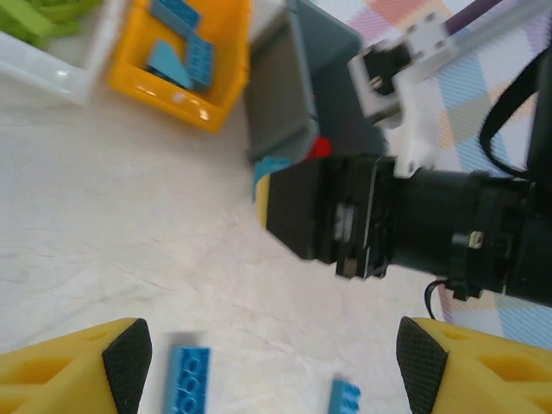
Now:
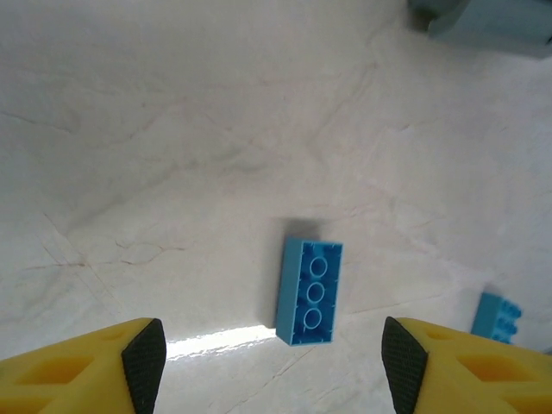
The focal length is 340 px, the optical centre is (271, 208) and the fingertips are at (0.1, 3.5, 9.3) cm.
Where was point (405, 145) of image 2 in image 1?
[260, 274]
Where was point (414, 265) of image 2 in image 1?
[274, 361]
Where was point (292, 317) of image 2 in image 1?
[173, 407]
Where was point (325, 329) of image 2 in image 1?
out of view
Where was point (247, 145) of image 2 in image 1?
[144, 283]
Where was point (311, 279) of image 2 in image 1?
[188, 376]
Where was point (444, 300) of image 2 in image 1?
[302, 388]
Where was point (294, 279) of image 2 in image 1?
[174, 377]
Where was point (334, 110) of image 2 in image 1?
[206, 255]
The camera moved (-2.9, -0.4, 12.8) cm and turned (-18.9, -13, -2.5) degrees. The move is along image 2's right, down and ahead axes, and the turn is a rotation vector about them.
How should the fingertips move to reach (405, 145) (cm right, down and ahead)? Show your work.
In image 1: (260, 274)
Lens distortion: small
Without the rotation = (260, 274) rotated by (18.9, 13, 2.5) degrees = (338, 162)
Shift in x = 338 - 405 = -67 px
Pixels from centre = 338 - 271 = 67 px
Depth = (focal length · move right - pixels from centre · move ahead) / shift = (340 · (-2.9) - 67 · 12.8) / (-67) = (-986 - 857.6) / (-67) = -1843.6 / (-67) = 27.5 cm
Right of the camera ≈ 11.0 cm
Down from the camera ≈ -5.1 cm
Offset = (right, down, depth) - fingertips = (11.0, -5.1, 27.5) - (0.1, 3.5, 9.3) = (10.9, -8.6, 18.2) cm
If I closed now, would that point be between the fingertips? no
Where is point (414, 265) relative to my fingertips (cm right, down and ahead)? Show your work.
In image 1: (274, 361)
Lens distortion: small
Without the rotation = (274, 361) rotated by (18.9, 13, 2.5) degrees = (346, 243)
Shift in x = 346 - 414 = -68 px
Pixels from centre = 346 - 271 = 75 px
Depth = (focal length · move right - pixels from centre · move ahead) / shift = (340 · (-2.9) - 75 · 12.8) / (-68) = (-986 - 960) / (-68) = -1946 / (-68) = 28.6 cm
Right of the camera ≈ 12.2 cm
Down from the camera ≈ 4.9 cm
Offset = (right, down, depth) - fingertips = (12.2, 4.9, 28.6) - (0.1, 3.5, 9.3) = (12.1, 1.4, 19.3) cm
If I closed now, would that point be between the fingertips? no
